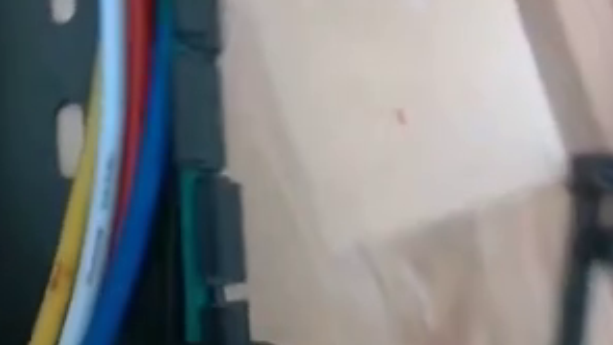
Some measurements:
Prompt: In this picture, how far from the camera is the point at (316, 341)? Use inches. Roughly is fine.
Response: 5 inches

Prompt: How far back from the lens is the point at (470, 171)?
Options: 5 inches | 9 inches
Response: 5 inches

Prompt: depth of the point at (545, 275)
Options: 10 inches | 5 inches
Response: 5 inches

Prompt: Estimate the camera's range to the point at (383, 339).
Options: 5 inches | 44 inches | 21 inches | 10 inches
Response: 5 inches

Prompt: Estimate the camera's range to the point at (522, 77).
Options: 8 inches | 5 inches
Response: 5 inches

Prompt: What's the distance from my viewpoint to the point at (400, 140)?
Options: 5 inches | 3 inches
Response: 5 inches

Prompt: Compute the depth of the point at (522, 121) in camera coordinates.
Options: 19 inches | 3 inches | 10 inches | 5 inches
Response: 5 inches

